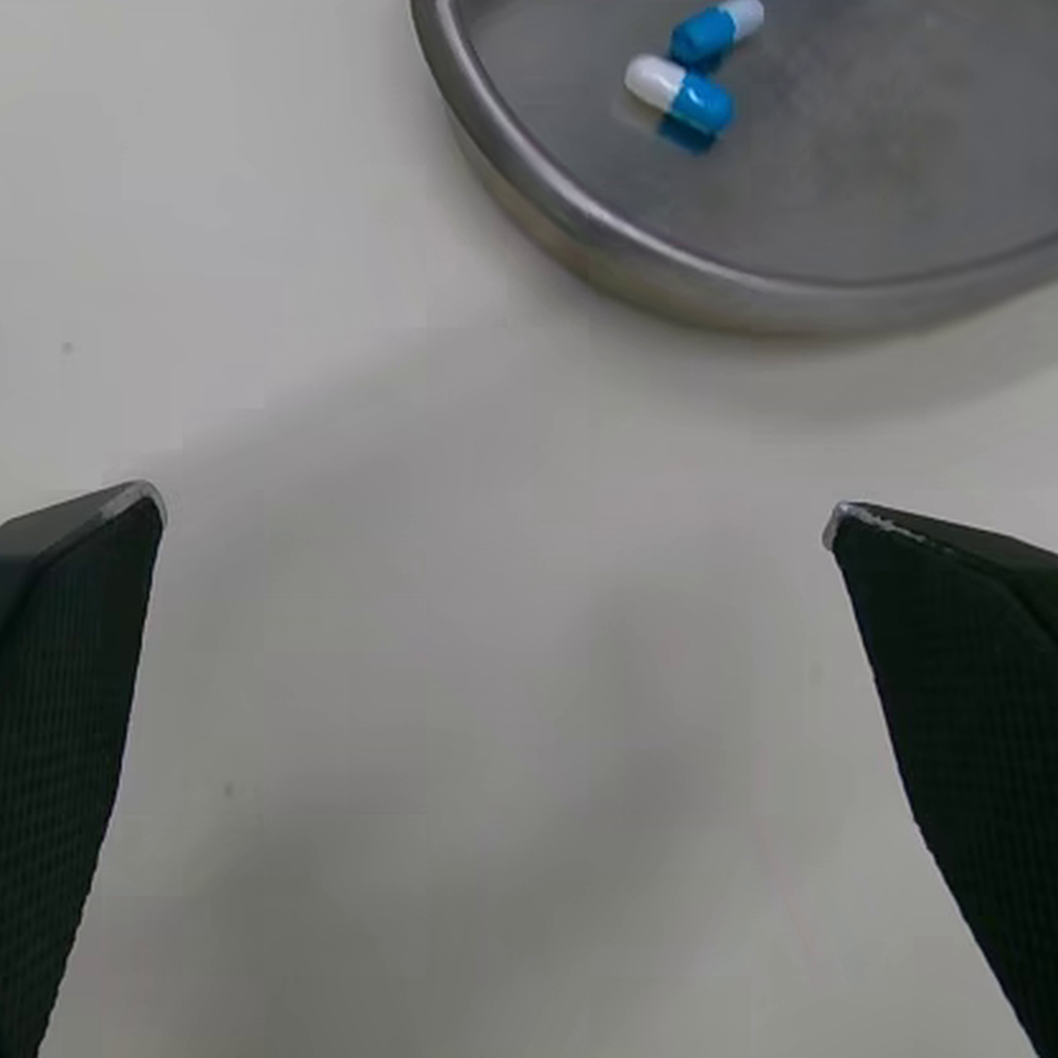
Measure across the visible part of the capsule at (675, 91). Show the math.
Actual size ≈ 2.1 cm
Edges: (630, 69), (733, 120)
Apparent size = √((733 − 630)² + (120 − 69)²) = 115 px
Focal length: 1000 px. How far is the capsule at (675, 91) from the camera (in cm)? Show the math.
Distance = focal length × actual size / apparent size = 1000 × 2.1 / 115 = 18.3 cm
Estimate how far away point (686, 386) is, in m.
0.163
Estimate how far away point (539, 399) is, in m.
0.159
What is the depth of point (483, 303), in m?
0.164
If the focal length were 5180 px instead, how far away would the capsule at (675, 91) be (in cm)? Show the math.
Distance = focal length × actual size / apparent size = 5180 × 2.1 / 115 = 94.6 cm
